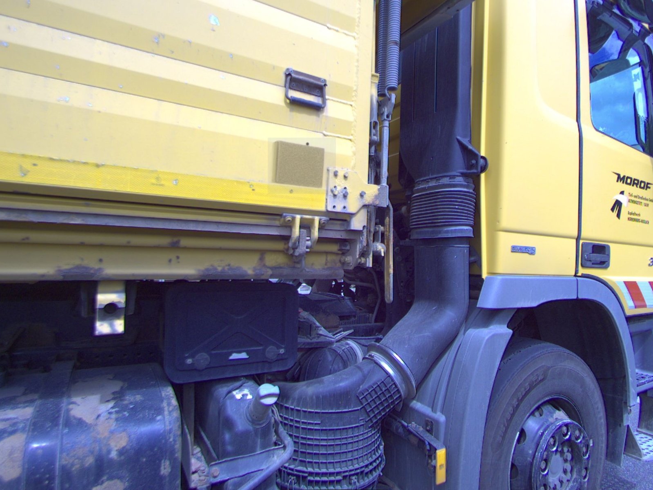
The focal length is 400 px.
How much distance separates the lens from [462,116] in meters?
1.66

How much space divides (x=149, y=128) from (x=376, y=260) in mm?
1470

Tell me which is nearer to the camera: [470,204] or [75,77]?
[75,77]

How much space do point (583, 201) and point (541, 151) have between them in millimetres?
501

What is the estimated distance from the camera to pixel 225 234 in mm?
1223

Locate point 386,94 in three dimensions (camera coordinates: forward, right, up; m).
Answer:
(1.15, 0.17, 0.42)

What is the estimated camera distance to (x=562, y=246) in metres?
1.81

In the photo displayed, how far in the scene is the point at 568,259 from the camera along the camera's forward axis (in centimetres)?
184

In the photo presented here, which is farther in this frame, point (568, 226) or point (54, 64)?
point (568, 226)

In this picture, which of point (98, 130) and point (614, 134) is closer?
point (98, 130)

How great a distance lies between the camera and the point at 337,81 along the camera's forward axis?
119cm

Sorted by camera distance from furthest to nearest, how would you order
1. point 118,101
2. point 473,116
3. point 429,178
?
1. point 429,178
2. point 473,116
3. point 118,101

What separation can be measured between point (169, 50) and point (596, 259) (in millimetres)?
2009

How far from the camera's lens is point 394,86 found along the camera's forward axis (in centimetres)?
112

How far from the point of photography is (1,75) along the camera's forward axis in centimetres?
107

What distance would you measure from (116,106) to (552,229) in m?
1.62

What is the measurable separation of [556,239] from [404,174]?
0.72 meters

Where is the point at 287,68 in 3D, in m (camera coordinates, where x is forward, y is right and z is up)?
(1.16, -0.11, 0.48)

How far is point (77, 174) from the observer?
45.7 inches

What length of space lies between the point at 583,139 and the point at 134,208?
6.21ft

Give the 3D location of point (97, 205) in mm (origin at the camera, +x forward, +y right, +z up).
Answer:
(1218, -673, 113)

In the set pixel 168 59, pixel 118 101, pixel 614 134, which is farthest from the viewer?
pixel 614 134

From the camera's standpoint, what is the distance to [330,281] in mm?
3191
